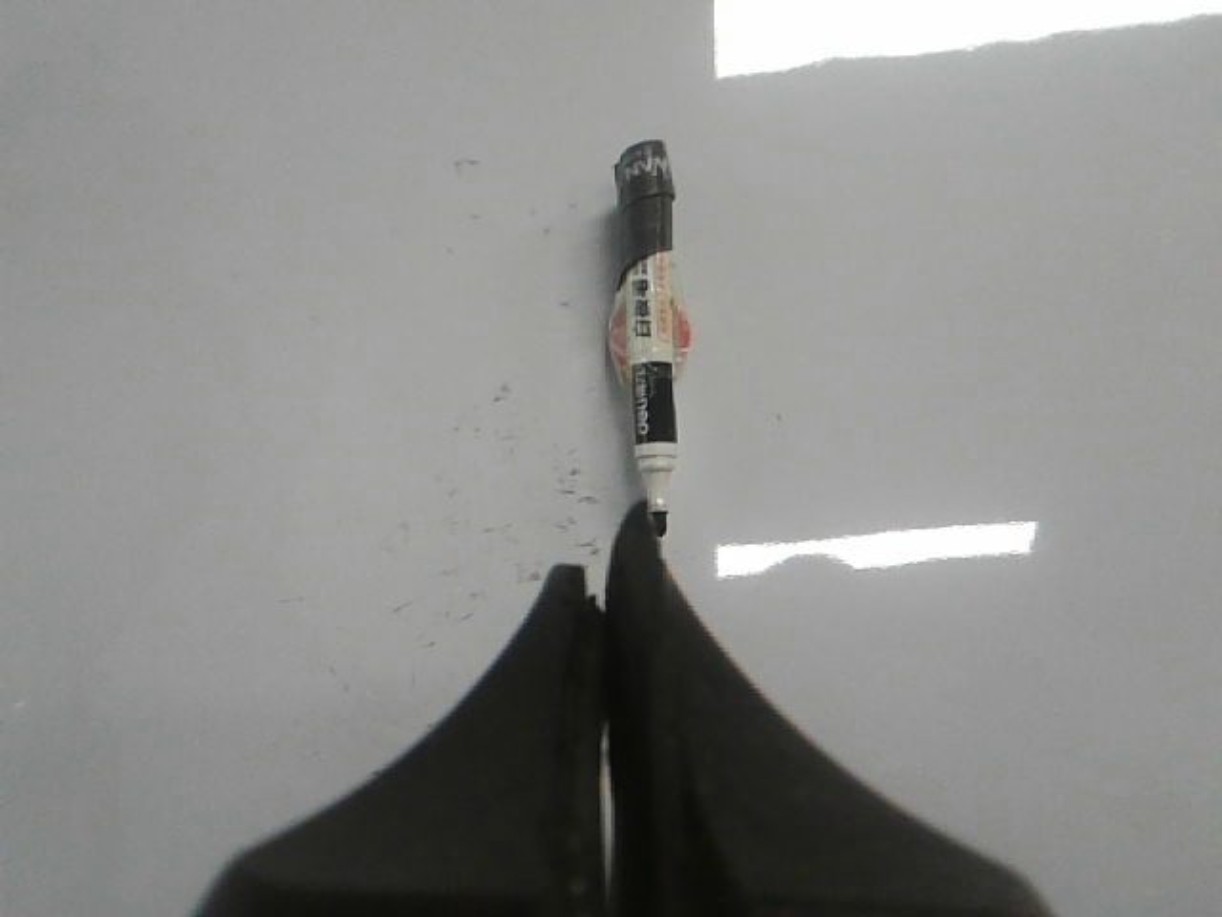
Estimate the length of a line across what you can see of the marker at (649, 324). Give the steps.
Physical span ≈ 13.1 cm
Edge pixels: (649, 140), (649, 512)
Span in the image = 512 - 140 = 372 px
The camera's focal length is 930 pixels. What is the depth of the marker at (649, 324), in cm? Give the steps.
Distance = focal length * physical span / span in the image = 930 * 13.1 / 372 = 32.8 cm
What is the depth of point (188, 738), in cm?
32.4
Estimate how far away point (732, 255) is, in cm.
35.3
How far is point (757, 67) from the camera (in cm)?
36.7
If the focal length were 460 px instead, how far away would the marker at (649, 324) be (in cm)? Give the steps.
Distance = focal length * physical span / span in the image = 460 * 13.1 / 372 = 16.2 cm
